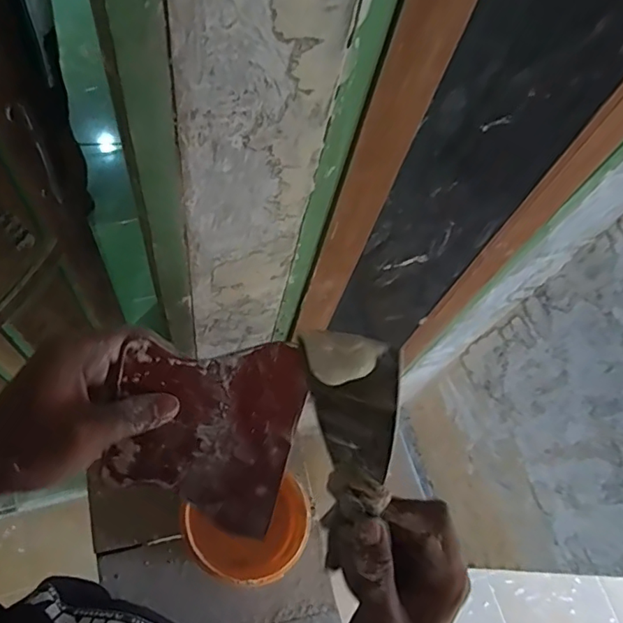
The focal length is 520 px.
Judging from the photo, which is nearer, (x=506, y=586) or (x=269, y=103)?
(x=269, y=103)

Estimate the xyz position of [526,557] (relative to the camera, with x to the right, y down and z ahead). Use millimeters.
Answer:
(551, 645, 1372)

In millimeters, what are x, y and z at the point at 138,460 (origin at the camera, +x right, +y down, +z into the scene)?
(-99, 85, 277)

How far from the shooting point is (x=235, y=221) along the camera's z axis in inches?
24.44

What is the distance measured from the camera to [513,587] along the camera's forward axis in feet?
5.847

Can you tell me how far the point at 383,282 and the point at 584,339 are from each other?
1.495 ft

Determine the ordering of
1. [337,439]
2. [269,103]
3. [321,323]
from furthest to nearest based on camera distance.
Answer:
[321,323], [269,103], [337,439]

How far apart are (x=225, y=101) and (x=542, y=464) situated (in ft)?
3.765

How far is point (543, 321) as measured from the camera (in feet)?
3.918

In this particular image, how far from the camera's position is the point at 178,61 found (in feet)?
1.370

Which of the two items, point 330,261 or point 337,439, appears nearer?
point 337,439

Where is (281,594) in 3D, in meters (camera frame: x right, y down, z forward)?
(-0.044, 0.419, 0.723)

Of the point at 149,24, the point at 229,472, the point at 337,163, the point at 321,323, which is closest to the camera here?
the point at 229,472

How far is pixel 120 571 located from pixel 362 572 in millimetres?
590

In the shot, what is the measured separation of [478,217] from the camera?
0.834 m

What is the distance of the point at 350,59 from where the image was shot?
47.4cm

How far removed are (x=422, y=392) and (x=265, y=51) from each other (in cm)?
143.5

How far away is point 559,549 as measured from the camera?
1257mm

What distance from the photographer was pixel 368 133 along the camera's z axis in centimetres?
56.9

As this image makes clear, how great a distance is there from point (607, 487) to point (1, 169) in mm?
1359

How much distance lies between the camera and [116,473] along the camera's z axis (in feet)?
0.902

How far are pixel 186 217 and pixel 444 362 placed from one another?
3.666 feet

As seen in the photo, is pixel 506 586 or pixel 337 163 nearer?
pixel 337 163
